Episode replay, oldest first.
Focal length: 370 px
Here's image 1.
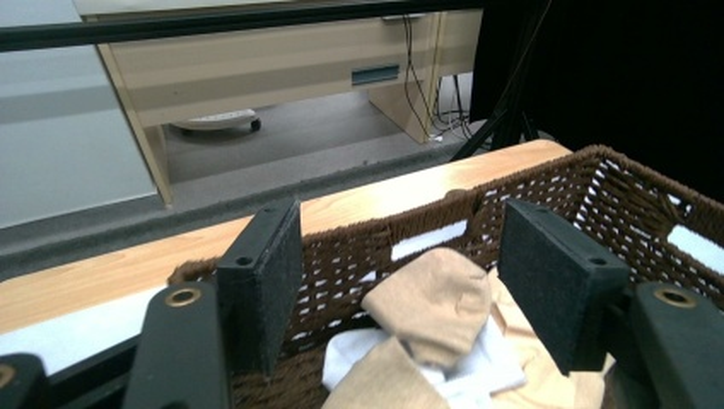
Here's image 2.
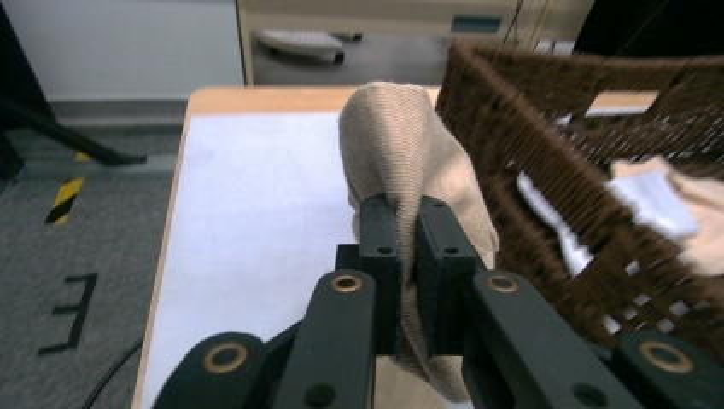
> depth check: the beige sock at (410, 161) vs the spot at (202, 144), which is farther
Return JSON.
{"result": "spot at (202, 144)"}
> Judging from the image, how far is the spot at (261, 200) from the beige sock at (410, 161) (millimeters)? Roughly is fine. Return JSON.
{"result_mm": 217}
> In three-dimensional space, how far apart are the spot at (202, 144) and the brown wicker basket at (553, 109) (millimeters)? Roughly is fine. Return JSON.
{"result_mm": 316}
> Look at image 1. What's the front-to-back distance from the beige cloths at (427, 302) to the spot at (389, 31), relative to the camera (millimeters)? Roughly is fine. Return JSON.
{"result_mm": 1150}
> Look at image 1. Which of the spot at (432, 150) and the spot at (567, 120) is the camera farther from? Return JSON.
{"result": "spot at (432, 150)"}
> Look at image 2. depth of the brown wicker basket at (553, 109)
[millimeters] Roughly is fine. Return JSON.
{"result_mm": 318}
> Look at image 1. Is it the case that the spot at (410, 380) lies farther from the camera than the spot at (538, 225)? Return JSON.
{"result": true}
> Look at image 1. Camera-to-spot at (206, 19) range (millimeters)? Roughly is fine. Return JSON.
{"result_mm": 872}
